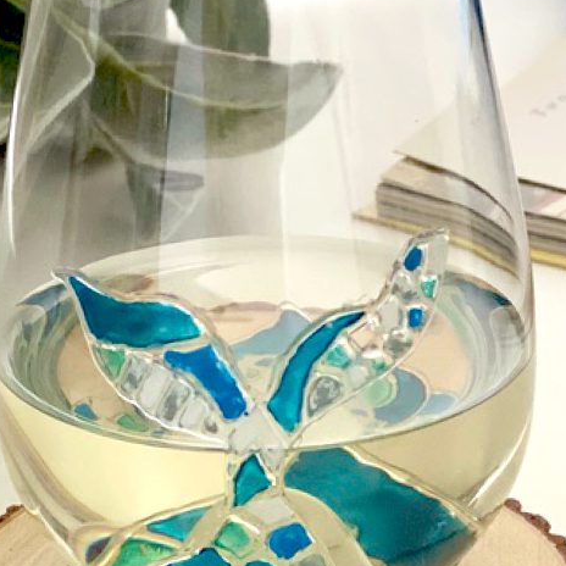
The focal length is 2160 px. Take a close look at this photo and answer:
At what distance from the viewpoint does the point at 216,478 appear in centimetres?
49

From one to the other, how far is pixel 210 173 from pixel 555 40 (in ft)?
1.94

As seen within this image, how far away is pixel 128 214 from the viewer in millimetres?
498

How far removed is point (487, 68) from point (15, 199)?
12cm

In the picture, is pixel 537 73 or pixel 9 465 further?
pixel 537 73

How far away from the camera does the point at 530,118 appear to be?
93cm

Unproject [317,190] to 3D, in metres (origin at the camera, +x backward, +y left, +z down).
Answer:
(-0.49, -0.01, -0.02)

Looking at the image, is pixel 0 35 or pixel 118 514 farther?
pixel 0 35

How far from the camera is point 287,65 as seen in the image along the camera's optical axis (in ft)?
1.58

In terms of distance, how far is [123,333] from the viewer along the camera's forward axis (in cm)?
50

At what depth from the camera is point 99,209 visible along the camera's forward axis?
51cm

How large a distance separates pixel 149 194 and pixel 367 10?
0.22 feet

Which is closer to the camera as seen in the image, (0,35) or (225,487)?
(225,487)

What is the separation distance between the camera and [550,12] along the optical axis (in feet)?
3.64

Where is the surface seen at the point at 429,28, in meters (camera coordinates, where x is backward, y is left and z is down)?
(-0.50, -0.03, -0.06)

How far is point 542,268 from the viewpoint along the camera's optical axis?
838 mm

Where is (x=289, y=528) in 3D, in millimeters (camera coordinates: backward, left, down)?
(-497, -2, 57)

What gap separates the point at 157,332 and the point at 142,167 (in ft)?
0.13

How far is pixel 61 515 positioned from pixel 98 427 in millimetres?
31

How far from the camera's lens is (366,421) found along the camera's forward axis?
0.51 meters

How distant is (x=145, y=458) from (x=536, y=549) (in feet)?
0.45
